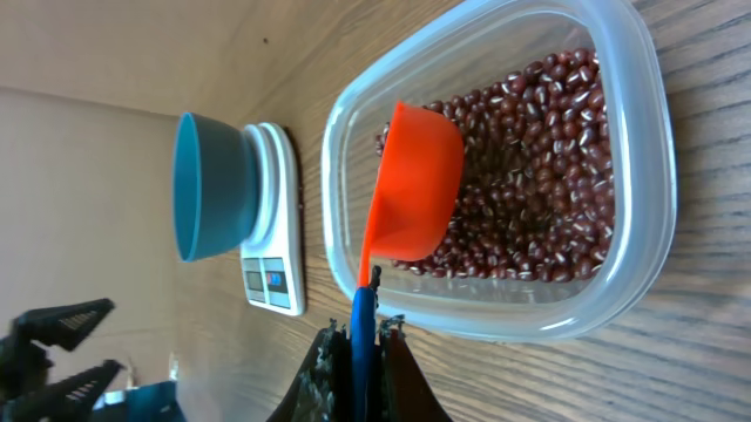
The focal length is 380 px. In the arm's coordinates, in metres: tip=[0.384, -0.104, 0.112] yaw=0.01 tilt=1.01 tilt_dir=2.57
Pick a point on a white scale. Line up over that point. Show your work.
White scale: pixel (270, 247)
Where the gripper would land: (494, 320)
Gap right in the picture ≈ -0.330 m
Gap up in the picture ≈ 0.007 m
Picture right, in the arm's axes = (cos(yaw), sin(yaw)) = (cos(0.01), sin(0.01)) = (1.000, 0.010)
Picture up, in the arm's axes = (-sin(yaw), cos(yaw)) = (-0.010, 1.000)
Move = gap right · picture right + gap up · picture up = -0.330 · (1.000, 0.010) + 0.007 · (-0.010, 1.000) = (-0.330, 0.004) m
New position = tip + move = (0.384, -0.104) + (-0.330, 0.004) = (0.054, -0.100) m
Distance to move = √((-0.330)² + 0.004²) = 0.330 m
Lined up before the move (within 0.02 m)? 0.330 ≥ 0.02, so no
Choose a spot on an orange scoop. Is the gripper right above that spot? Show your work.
Orange scoop: pixel (415, 192)
Where the gripper would land: (494, 320)
Gap right in the picture ≈ -0.023 m
Gap up in the picture ≈ 0.042 m
Picture right, in the arm's axes = (cos(yaw), sin(yaw)) = (cos(0.01), sin(0.01)) = (1.000, 0.010)
Picture up, in the arm's axes = (-sin(yaw), cos(yaw)) = (-0.010, 1.000)
Move = gap right · picture right + gap up · picture up = -0.023 · (1.000, 0.010) + 0.042 · (-0.010, 1.000) = (-0.023, 0.042) m
New position = tip + move = (0.384, -0.104) + (-0.023, 0.042) = (0.361, -0.062) m
Distance to move = √((-0.023)² + 0.042²) = 0.048 m
Lined up (within 0.02 m)? 0.048 ≥ 0.02, so no
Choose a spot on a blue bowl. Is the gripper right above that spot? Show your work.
Blue bowl: pixel (215, 170)
Where the gripper would land: (494, 320)
Gap right in the picture ≈ -0.302 m
Gap up in the picture ≈ 0.084 m
Picture right, in the arm's axes = (cos(yaw), sin(yaw)) = (cos(0.01), sin(0.01)) = (1.000, 0.010)
Picture up, in the arm's axes = (-sin(yaw), cos(yaw)) = (-0.010, 1.000)
Move = gap right · picture right + gap up · picture up = -0.302 · (1.000, 0.010) + 0.084 · (-0.010, 1.000) = (-0.303, 0.081) m
New position = tip + move = (0.384, -0.104) + (-0.303, 0.081) = (0.081, -0.023) m
Distance to move = √((-0.303)² + 0.081²) = 0.314 m
Lined up (within 0.02 m)? 0.314 ≥ 0.02, so no
